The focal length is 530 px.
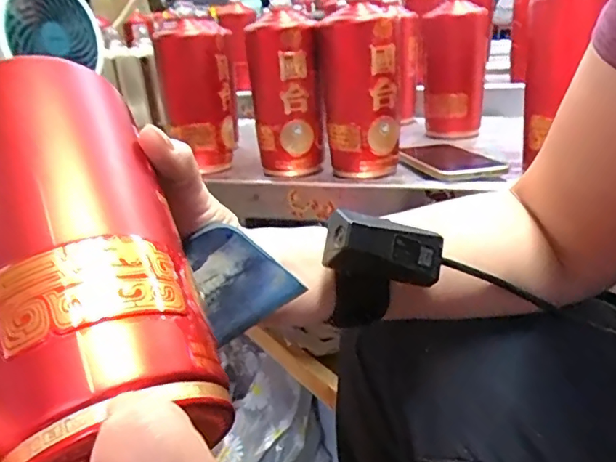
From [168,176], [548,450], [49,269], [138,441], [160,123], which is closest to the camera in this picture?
[138,441]

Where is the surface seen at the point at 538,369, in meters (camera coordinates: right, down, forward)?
(0.155, 0.093, 0.358)

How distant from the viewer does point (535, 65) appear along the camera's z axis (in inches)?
19.89

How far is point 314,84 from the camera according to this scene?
0.59m

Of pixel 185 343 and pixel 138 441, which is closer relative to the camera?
pixel 138 441

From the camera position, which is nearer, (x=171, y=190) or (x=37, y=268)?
(x=37, y=268)

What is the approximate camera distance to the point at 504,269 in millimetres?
344

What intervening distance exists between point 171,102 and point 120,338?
2.034ft

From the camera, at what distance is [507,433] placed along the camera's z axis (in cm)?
35.4

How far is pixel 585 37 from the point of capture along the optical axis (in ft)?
1.53

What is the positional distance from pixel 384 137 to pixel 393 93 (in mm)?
47

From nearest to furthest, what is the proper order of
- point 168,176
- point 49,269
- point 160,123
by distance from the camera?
point 49,269, point 168,176, point 160,123

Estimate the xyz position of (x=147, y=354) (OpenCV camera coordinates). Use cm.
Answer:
(-4.8, 3.7, 16.1)

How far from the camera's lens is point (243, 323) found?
28.9cm

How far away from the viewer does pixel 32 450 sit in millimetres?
145

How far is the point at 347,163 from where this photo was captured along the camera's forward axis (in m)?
0.62

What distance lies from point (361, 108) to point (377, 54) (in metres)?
0.12

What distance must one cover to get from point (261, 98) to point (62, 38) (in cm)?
41.8

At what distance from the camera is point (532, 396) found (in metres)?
0.36

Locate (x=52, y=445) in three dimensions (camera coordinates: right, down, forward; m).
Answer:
(-0.069, 0.058, 0.144)

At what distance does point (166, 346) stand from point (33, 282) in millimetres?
45

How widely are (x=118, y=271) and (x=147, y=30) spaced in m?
0.93
